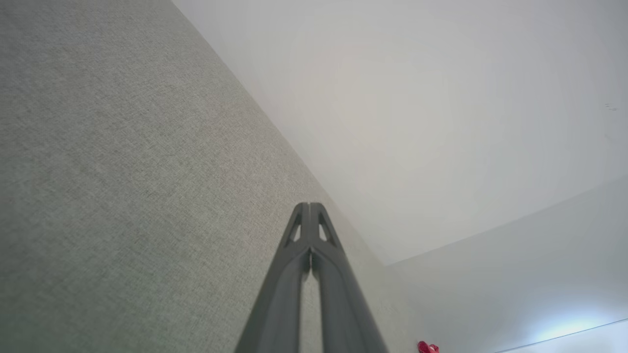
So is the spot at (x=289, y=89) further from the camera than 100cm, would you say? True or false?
False
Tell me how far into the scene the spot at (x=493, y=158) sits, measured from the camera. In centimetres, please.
Around 62.4cm
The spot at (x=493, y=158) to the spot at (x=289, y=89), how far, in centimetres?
Around 56.1cm
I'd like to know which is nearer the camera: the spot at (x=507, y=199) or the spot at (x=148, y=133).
The spot at (x=148, y=133)
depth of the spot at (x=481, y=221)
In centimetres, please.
Around 72.9cm
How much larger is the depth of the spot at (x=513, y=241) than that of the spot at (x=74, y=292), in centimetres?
Around 60.8cm
